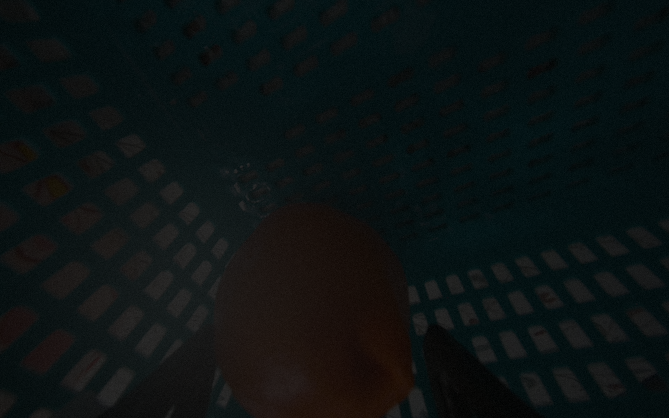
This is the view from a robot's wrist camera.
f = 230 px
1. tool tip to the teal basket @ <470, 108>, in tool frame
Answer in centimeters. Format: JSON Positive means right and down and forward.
{"right_cm": 5.8, "down_cm": -7.8, "forward_cm": 3.8}
